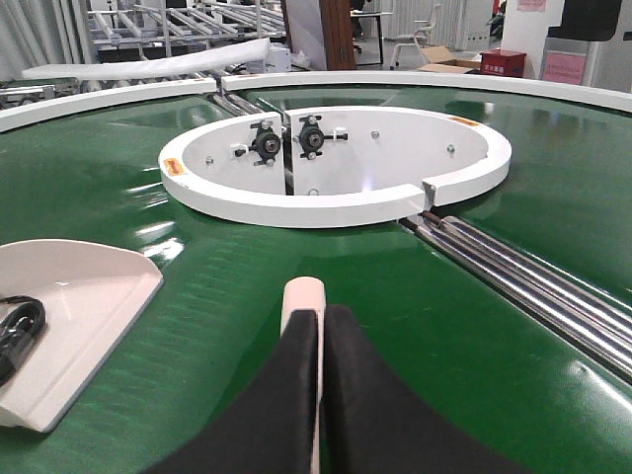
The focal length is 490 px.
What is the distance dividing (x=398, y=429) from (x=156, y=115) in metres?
1.346

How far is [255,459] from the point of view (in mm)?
60

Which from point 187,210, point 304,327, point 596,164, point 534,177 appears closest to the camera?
point 304,327

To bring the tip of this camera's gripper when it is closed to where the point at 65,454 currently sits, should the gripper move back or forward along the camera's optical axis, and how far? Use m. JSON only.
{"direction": "forward", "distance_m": 0.238}

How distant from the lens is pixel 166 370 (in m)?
0.434

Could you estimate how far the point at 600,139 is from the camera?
40.58 inches

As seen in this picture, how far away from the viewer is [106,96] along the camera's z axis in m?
1.355

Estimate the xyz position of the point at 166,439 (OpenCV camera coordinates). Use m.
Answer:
(-0.113, 0.163, 0.369)

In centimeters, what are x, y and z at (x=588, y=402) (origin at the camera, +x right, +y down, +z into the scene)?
(21.3, 14.3, 39.1)

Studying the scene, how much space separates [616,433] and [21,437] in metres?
0.445

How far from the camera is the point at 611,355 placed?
43.8 cm

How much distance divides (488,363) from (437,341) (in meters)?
0.049

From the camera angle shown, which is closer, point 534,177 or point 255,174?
point 534,177

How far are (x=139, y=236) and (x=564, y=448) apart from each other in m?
0.542

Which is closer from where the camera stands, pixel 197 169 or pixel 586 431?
pixel 586 431

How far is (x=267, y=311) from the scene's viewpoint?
0.510 meters

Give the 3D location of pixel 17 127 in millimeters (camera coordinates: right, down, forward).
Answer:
(-722, -227, 1184)

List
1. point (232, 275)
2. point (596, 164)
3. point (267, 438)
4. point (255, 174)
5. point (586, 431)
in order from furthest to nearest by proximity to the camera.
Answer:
point (255, 174) > point (596, 164) > point (232, 275) > point (586, 431) > point (267, 438)

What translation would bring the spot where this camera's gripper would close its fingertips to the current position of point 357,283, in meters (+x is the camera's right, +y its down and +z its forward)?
(0.045, 0.040, 0.432)

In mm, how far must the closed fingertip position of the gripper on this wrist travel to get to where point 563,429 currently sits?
333

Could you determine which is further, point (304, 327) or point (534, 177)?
point (534, 177)

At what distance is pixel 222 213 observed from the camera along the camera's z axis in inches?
27.29

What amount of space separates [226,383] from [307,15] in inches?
78.56

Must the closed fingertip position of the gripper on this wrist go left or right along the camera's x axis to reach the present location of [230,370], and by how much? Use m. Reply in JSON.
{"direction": "left", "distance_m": 0.077}

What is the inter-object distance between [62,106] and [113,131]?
230 millimetres

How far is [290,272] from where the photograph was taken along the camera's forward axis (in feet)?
1.892

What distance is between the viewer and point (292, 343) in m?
0.100
